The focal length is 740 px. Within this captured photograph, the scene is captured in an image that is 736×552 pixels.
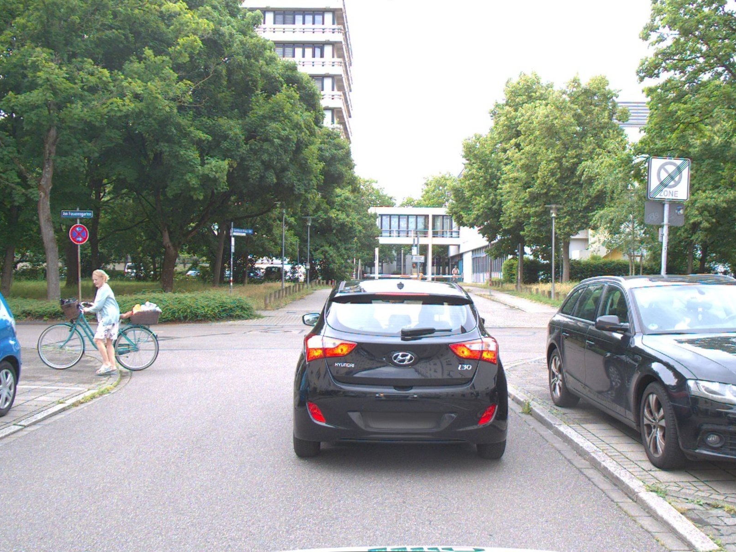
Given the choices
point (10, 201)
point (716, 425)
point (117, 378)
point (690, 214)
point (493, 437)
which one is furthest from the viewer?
point (690, 214)

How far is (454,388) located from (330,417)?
0.96 meters

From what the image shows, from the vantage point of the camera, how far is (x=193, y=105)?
92.5 ft

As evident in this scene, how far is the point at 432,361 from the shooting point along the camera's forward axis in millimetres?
5617

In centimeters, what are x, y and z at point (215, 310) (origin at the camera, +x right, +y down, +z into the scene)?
(-494, 105, 2409)

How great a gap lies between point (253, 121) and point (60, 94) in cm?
790

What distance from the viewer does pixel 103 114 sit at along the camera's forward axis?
2260cm

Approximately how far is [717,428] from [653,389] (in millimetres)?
816

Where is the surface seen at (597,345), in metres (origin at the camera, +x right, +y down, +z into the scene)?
(2.23, 0.64, 7.16)

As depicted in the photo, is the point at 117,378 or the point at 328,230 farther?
the point at 328,230

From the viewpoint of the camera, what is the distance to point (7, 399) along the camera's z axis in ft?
27.1

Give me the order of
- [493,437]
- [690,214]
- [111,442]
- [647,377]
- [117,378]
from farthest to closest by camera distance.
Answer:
[690,214], [117,378], [111,442], [647,377], [493,437]

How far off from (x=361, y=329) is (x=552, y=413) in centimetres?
244

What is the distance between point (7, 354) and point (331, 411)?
4.41 meters

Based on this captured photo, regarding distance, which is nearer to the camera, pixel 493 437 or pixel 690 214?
pixel 493 437

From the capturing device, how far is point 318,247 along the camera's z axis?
56.6 metres

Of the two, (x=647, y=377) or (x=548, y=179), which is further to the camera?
(x=548, y=179)

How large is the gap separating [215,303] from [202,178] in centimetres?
491

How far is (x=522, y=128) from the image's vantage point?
149 ft

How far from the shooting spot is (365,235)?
64.2 m

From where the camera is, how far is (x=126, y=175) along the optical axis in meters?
28.0

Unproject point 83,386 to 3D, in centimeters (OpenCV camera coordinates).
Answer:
(-397, 147, 1051)

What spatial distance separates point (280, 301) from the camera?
32.0 metres
